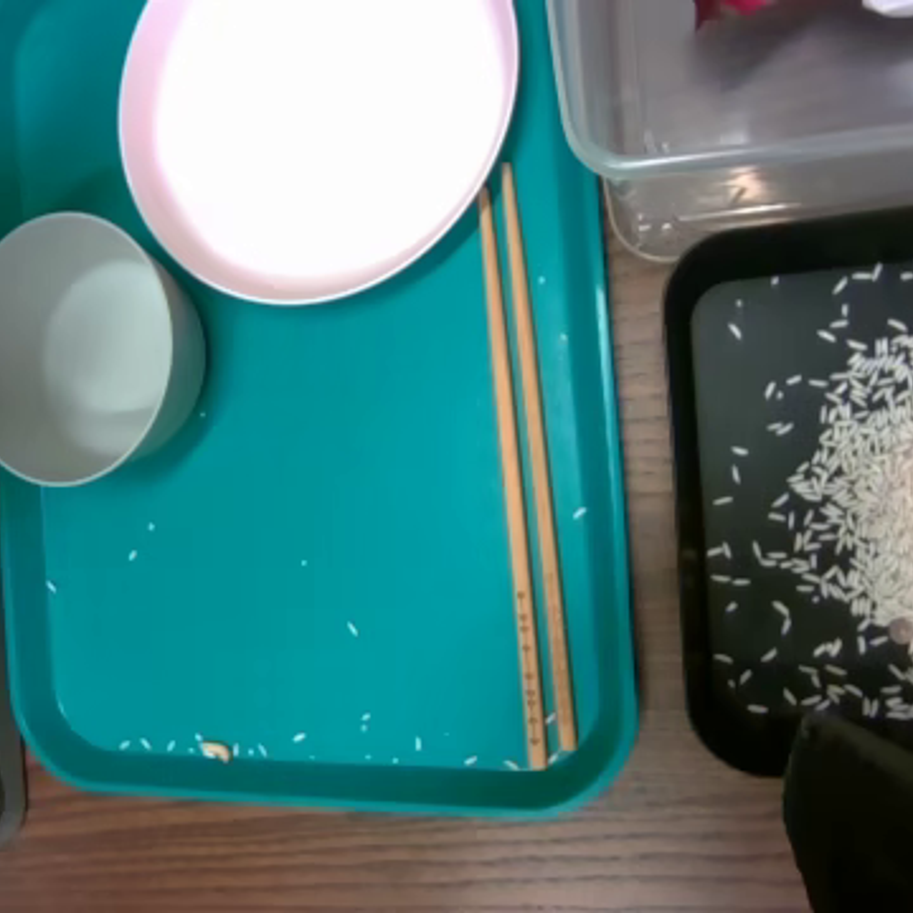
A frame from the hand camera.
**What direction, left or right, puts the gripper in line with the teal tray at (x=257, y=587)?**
left

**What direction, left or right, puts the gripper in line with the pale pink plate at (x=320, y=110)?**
left

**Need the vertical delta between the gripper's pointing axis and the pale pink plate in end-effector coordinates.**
0.058 metres up

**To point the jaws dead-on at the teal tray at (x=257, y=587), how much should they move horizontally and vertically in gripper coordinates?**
0.062 metres left, 0.142 metres down

